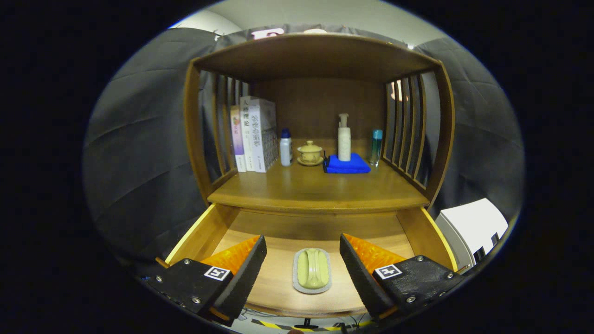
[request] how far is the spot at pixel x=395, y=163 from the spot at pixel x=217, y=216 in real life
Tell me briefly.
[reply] The distance is about 579 mm.
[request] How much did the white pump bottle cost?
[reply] Can't tell from the photo.
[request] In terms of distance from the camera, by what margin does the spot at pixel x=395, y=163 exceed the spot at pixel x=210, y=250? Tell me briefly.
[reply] 202 mm farther.
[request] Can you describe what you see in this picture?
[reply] A wooden cabinet has books, bottles, a small lidded cup and a folded blue cloth on its shelf, with a pale-green oblong object in the open drawer below, between two orange-padded gripper jaws.
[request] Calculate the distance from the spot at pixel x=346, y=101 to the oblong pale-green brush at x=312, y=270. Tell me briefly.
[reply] Straight line: 602 mm.
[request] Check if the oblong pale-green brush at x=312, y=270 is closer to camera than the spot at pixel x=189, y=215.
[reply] yep
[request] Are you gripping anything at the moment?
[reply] No, both of the jaws are open and nothing is held between them.
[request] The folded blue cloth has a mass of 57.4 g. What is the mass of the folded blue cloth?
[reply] The folded blue cloth has a mass of 57.4 g.
